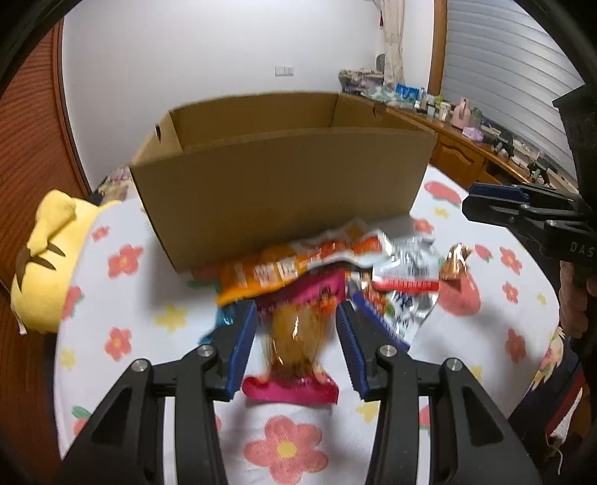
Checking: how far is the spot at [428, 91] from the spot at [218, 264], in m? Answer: Somewhere around 2.096 meters.
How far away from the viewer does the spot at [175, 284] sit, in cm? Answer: Approximately 20.3 centimeters.
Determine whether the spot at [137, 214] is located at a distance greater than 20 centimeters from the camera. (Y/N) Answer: Y
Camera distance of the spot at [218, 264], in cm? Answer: About 22.2 centimeters.
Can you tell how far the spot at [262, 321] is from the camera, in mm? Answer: 181 millimeters, roughly.
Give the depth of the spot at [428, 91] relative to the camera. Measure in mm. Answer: About 1347 millimeters.
